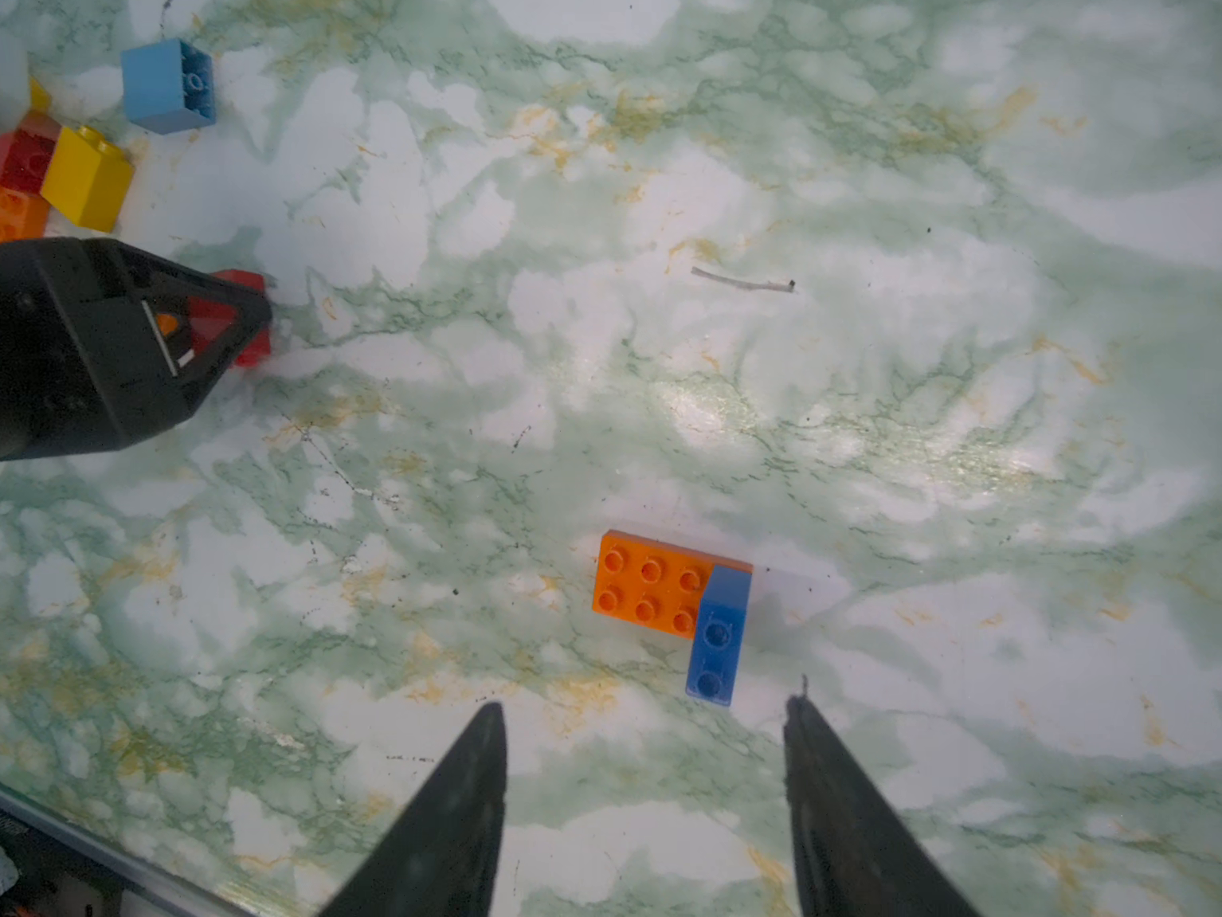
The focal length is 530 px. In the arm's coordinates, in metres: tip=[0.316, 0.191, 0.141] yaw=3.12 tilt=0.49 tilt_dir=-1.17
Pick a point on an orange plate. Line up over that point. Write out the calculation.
Orange plate: at (651, 576)
Where the gripper would land: (710, 561)
Error right in the image ≈ -0.024 m
Error up in the image ≈ -0.008 m
Image right, in the arm's axes = (cos(yaw), sin(yaw)) = (cos(3.12), sin(3.12)) = (-1.000, 0.022)
Image up, in the arm's axes = (-sin(yaw), cos(yaw)) = (-0.022, -1.000)
Move = error right * image right + error up * image up = -0.024 * (-1.000, 0.022) + (-0.008) * (-0.022, -1.000) = (0.024, 0.007) m
Target = tip + move = (0.316, 0.191) + (0.024, 0.007) = (0.340, 0.198) m
Length of the move = sqrt(0.024^2 + 0.007^2) = 0.025 m
Lined up to begin with (within 0.02 m)? 0.025 >= 0.02, so no
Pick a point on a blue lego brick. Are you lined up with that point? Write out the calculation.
Blue lego brick: at (167, 72)
Where the gripper would land: (710, 561)
Error right in the image ≈ -0.262 m
Error up in the image ≈ 0.207 m
Image right, in the arm's axes = (cos(yaw), sin(yaw)) = (cos(3.12), sin(3.12)) = (-1.000, 0.022)
Image up, in the arm's axes = (-sin(yaw), cos(yaw)) = (-0.022, -1.000)
Move = error right * image right + error up * image up = -0.262 * (-1.000, 0.022) + 0.207 * (-0.022, -1.000) = (0.257, -0.213) m
Target = tip + move = (0.316, 0.191) + (0.257, -0.213) = (0.573, -0.022) m
Length of the move = sqrt(0.257^2 + (-0.213)^2) = 0.334 m
Lined up (within 0.02 m)? 0.334 >= 0.02, so no
